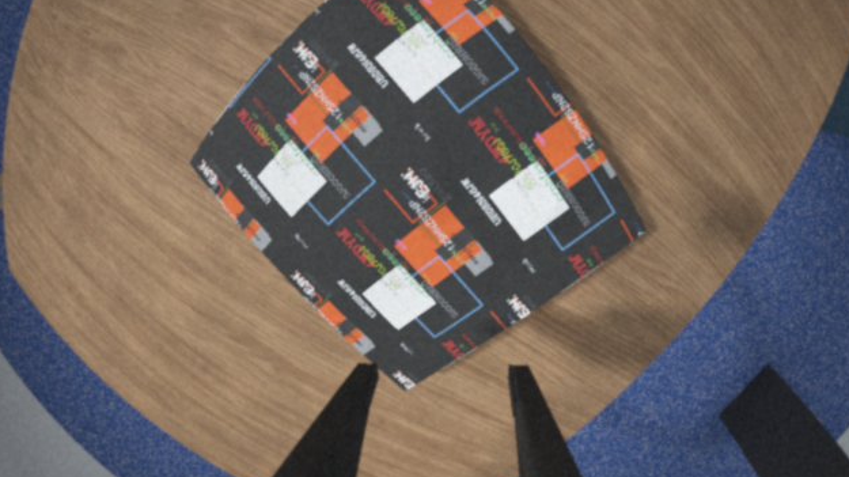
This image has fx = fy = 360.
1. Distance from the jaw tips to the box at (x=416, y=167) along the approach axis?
Roughly 6.2 cm.
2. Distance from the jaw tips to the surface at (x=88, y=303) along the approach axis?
Roughly 8.6 cm.
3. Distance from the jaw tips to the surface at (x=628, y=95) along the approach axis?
Roughly 9.6 cm.
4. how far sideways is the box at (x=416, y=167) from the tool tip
Close to 1.5 cm left.
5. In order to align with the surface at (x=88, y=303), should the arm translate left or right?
Left, that's it.
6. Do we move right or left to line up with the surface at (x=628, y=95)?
Right.
